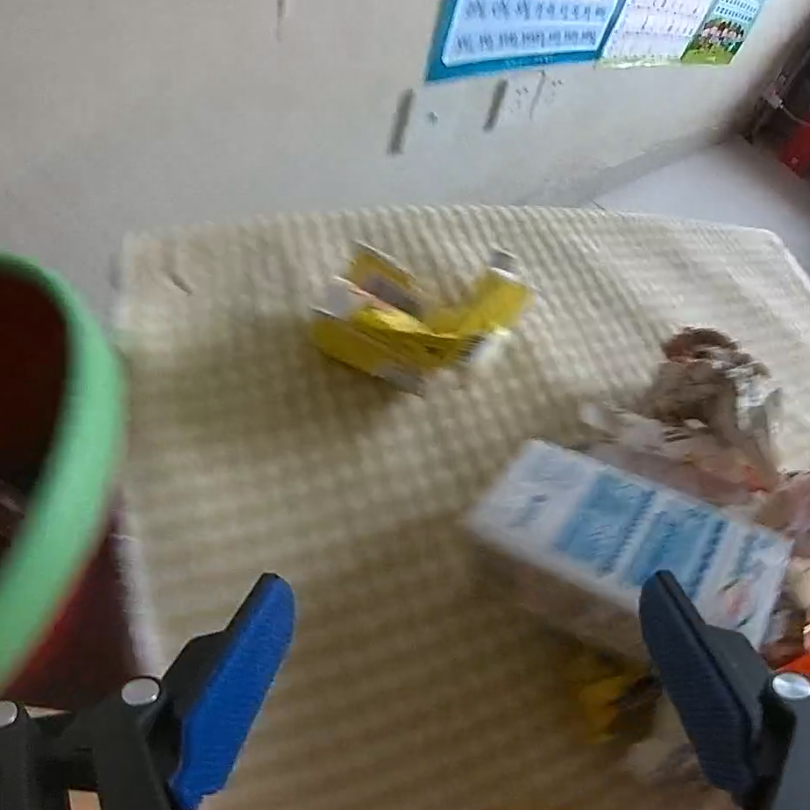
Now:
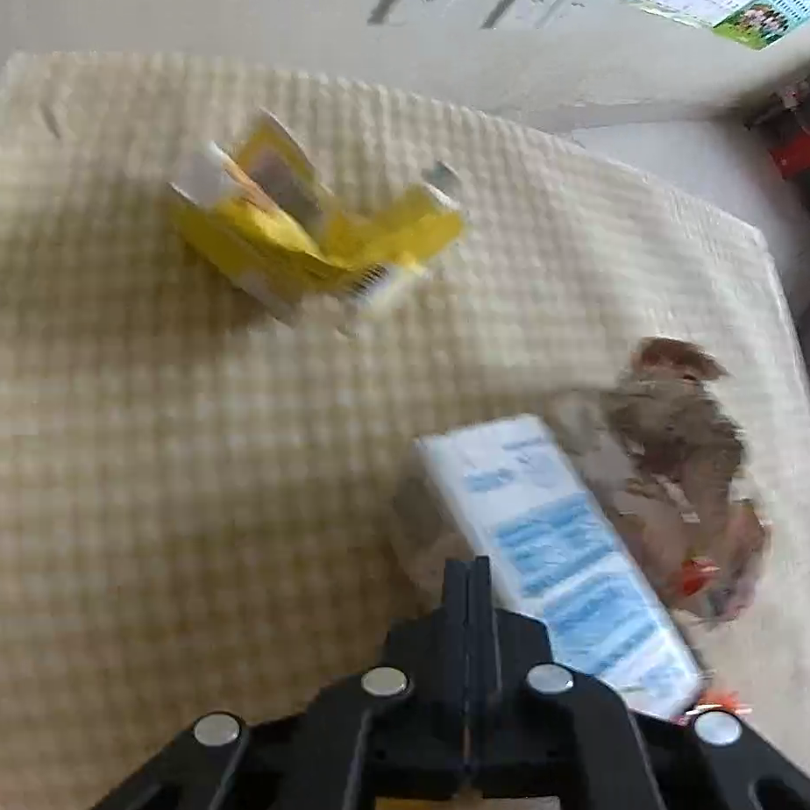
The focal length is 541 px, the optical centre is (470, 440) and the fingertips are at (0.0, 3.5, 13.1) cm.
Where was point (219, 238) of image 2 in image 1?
[352, 342]
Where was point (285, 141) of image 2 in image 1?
[381, 261]
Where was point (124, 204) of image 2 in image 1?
[265, 333]
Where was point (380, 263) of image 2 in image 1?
[477, 333]
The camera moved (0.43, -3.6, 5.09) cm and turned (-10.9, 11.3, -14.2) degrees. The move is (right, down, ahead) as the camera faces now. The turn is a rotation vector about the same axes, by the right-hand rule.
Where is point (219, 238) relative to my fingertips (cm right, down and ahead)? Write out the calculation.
Same point in image 1: (352, 342)
Lens distortion: too large to triangulate
Estimated depth ≈ 15.2 cm
Right of the camera ≈ -8.1 cm
Down from the camera ≈ -6.5 cm
From the fingertips = (right, down, depth) - fingertips = (-8.1, -6.5, 15.2) - (0.0, 3.5, 13.1) = (-8.1, -10.0, 2.1) cm
Between the fingers? no
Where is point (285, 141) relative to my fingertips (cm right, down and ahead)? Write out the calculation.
Same point in image 1: (381, 261)
Lens distortion: too large to triangulate
Estimated depth ≈ 14.9 cm
Right of the camera ≈ -6.0 cm
Down from the camera ≈ -9.7 cm
From the fingertips = (right, down, depth) - fingertips = (-6.0, -9.7, 14.9) - (0.0, 3.5, 13.1) = (-6.0, -13.2, 1.8) cm
Between the fingers? no
